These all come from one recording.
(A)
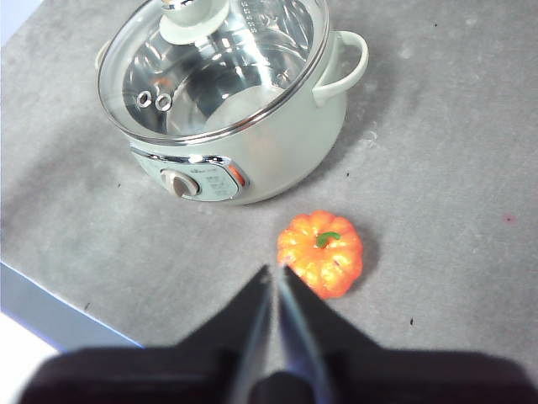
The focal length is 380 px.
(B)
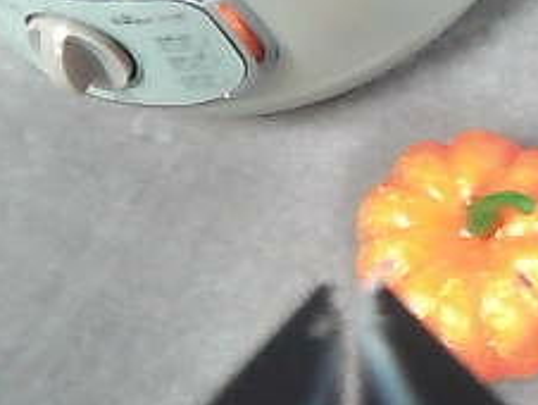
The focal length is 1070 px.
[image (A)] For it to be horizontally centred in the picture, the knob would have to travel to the right.
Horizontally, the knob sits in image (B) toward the left.
